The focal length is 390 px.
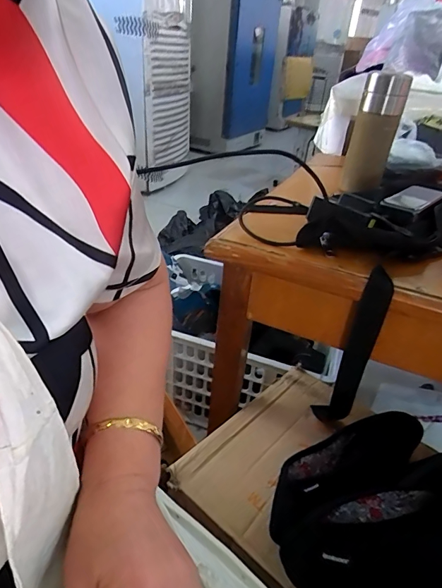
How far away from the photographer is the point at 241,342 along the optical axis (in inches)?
23.35

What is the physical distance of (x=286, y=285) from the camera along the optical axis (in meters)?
0.491

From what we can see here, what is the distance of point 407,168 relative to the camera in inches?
29.62

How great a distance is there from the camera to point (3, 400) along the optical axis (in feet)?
0.536

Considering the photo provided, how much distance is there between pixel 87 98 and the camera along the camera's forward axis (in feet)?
0.627

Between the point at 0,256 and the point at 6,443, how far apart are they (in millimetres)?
81

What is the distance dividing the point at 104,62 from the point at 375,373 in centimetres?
105.4

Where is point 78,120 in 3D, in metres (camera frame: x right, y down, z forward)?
(-0.068, -0.083, 0.188)

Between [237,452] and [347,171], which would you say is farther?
[347,171]

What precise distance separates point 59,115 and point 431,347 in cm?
43.7

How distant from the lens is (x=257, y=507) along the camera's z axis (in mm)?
505

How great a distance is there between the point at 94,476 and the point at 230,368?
36.6 centimetres

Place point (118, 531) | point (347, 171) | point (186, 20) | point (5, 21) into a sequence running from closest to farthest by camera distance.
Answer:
point (5, 21) → point (118, 531) → point (347, 171) → point (186, 20)

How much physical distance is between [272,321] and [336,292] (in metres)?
0.107

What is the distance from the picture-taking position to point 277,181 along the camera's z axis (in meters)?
2.539

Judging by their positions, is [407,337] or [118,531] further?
[407,337]

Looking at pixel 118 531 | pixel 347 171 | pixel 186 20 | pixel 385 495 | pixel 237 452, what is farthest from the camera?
pixel 186 20

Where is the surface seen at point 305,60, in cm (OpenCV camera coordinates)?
(51.5, -142.5, 240.4)

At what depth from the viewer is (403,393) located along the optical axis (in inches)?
40.09

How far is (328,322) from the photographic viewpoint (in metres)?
0.497

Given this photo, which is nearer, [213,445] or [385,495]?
[385,495]

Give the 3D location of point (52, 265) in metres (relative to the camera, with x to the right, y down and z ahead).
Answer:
(-0.078, -0.013, 0.182)

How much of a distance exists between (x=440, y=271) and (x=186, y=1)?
2.301 metres
